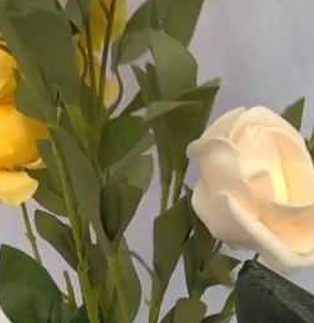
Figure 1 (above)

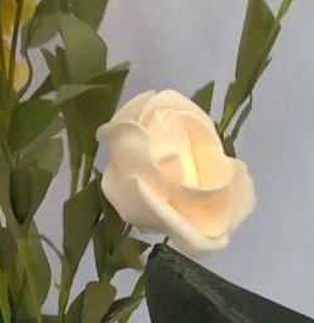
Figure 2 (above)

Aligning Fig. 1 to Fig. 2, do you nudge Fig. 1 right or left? left
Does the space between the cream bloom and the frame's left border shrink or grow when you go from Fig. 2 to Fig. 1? grow
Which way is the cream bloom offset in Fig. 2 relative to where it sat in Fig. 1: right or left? left
